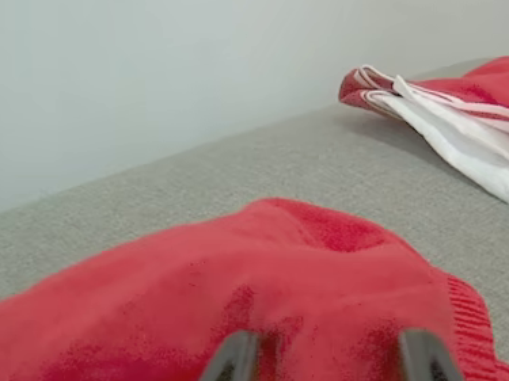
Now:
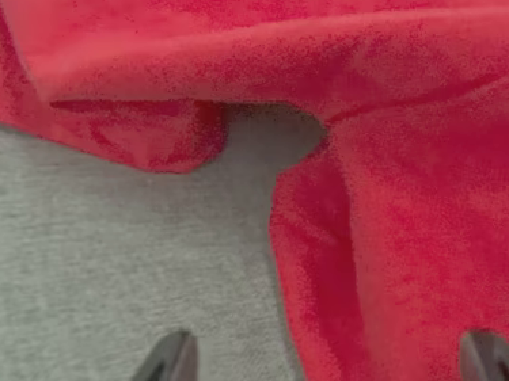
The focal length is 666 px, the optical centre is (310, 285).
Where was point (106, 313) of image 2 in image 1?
out of view
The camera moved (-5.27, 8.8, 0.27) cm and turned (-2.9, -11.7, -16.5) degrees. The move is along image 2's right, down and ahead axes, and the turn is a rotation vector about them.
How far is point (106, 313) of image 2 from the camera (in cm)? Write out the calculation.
In image 1: out of view, so can't triangulate
Depth ≈ 12.9 cm
